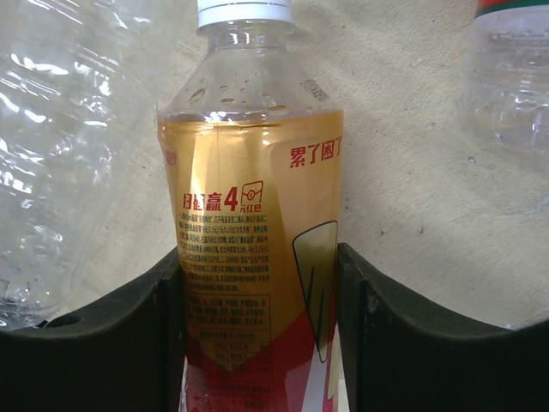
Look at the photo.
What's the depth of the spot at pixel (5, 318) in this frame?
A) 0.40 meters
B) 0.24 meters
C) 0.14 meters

B

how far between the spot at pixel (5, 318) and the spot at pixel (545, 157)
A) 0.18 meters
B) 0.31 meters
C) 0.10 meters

B

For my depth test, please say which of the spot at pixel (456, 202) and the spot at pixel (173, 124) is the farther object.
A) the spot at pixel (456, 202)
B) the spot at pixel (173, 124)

A

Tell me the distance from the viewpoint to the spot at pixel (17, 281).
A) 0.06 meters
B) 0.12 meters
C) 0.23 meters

C

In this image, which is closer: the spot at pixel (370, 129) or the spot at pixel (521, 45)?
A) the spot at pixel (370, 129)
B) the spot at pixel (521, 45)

B

